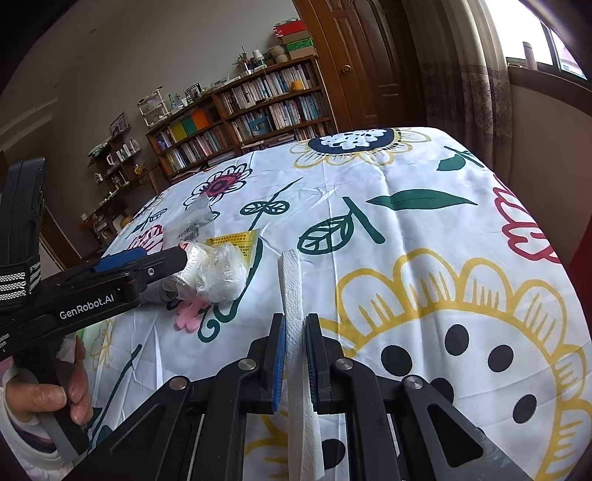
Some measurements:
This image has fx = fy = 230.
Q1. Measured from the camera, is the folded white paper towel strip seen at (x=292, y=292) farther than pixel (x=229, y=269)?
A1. No.

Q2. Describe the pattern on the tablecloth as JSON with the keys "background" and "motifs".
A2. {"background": "white", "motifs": ["flowers", "leaves"]}

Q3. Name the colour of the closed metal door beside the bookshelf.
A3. The door is brown and looks wooden, not metal.

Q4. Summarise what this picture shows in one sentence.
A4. A black gripper holds a white strip upright in front of a table with a floral cloth, while a hand holds another black gripper at the left and a full bookshelf stands in the background.

